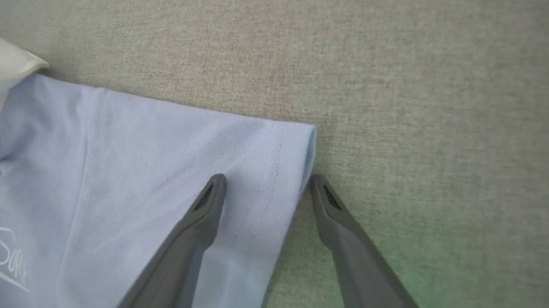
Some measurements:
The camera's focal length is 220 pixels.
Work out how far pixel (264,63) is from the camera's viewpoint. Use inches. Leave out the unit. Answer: 4.5
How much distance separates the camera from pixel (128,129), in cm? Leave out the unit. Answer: 12.3
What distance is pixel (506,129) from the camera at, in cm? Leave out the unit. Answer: 8.8
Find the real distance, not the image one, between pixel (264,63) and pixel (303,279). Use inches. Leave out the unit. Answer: 4.1
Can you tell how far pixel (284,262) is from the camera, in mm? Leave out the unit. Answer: 101
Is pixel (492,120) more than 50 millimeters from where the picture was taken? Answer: yes
